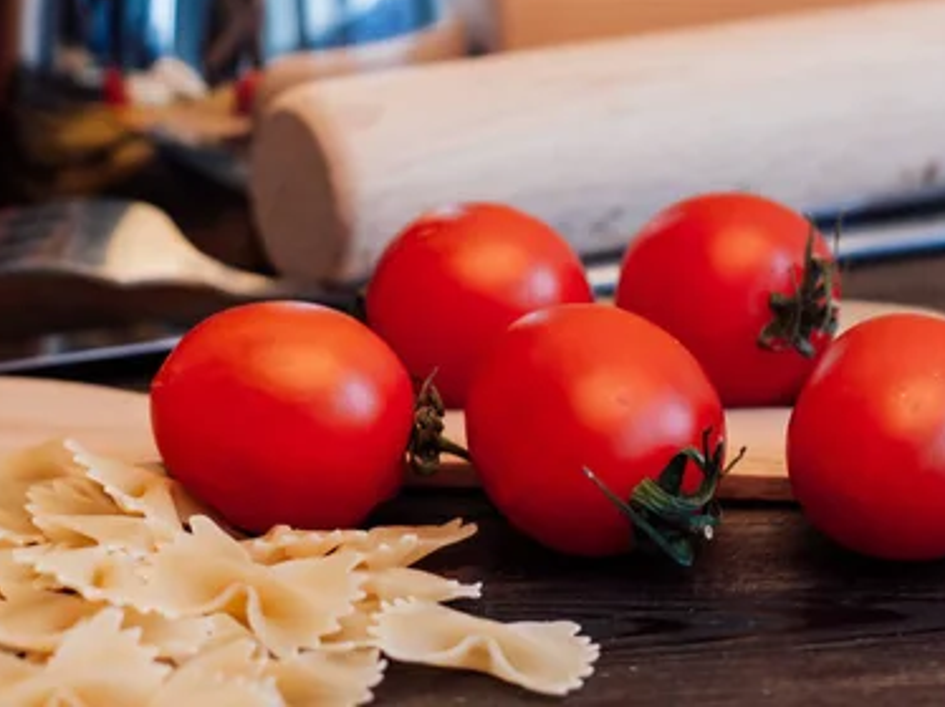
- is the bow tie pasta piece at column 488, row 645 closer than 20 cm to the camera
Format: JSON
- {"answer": false}
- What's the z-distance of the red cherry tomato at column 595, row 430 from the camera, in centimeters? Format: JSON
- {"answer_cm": 46.0}
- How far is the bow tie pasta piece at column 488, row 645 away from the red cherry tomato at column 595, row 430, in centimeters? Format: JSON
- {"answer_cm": 3.9}
